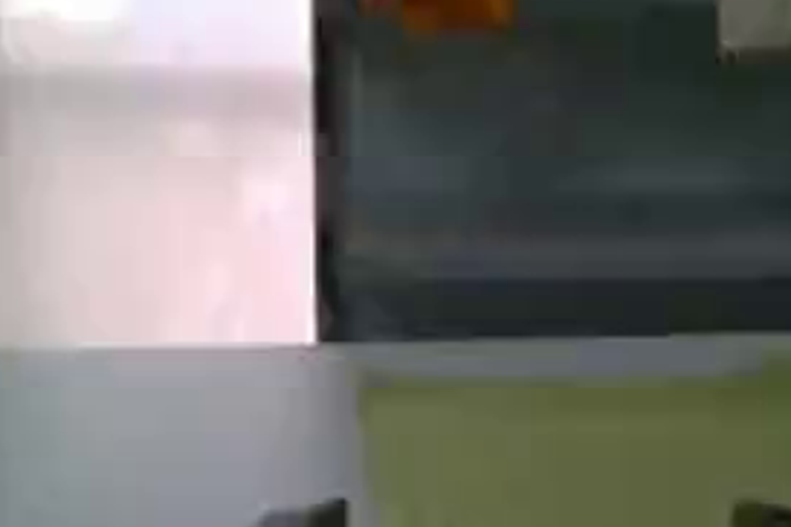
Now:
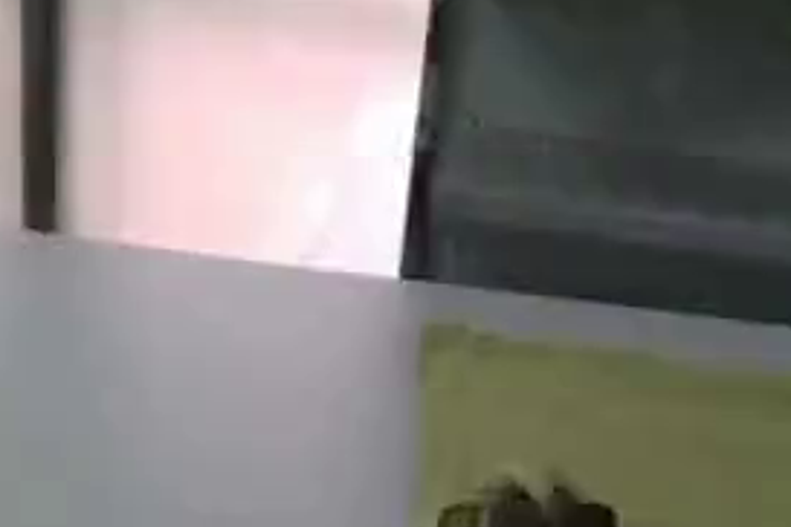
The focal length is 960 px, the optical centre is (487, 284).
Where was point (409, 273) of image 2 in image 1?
[325, 338]
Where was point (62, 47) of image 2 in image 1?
out of view
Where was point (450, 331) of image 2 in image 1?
[377, 387]
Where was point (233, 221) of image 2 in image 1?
[144, 311]
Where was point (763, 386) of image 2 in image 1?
[649, 393]
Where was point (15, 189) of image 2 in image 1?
out of view
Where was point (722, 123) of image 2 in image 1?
[597, 158]
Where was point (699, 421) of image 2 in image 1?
[599, 430]
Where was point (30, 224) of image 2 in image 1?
out of view
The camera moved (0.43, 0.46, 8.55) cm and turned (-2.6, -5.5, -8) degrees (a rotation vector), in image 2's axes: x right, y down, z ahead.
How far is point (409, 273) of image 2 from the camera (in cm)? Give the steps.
Match in image 1: (325, 338)
Lens distortion: small
Without the rotation = (325, 338) rotated by (2.6, 5.5, 8) degrees = (416, 278)
Disparity in x = 416 - 409 = 7 px, too small to triangulate
Depth ≈ 152.7 cm
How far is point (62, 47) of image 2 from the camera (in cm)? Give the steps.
Match in image 1: out of view, so can't triangulate
Depth ≈ 166.6 cm
